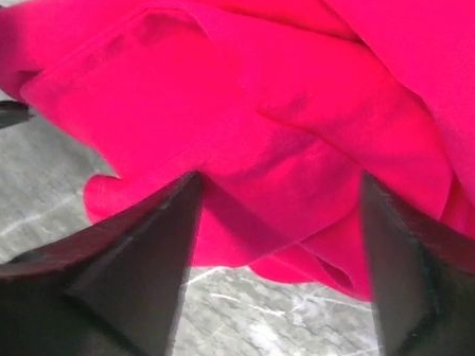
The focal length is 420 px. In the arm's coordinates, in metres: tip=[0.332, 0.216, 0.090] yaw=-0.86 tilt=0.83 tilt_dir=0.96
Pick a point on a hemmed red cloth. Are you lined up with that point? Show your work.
Hemmed red cloth: pixel (278, 37)
Going straight down, the gripper lands at: (277, 183)
Error right in the picture ≈ 0.007 m
Error up in the picture ≈ 0.048 m
Picture right, in the arm's axes = (cos(yaw), sin(yaw)) = (cos(-0.86), sin(-0.86)) = (0.652, -0.758)
Picture up, in the arm's axes = (-sin(yaw), cos(yaw)) = (0.758, 0.652)
Move = error right × picture right + error up × picture up = 0.007 × (0.652, -0.758) + 0.048 × (0.758, 0.652) = (0.041, 0.026) m
Goal = tip + move = (0.332, 0.216) + (0.041, 0.026) = (0.373, 0.242) m
Length of the move = √(0.041² + 0.026²) = 0.049 m
Lined up (within 0.02 m)? 0.049 ≥ 0.02, so no
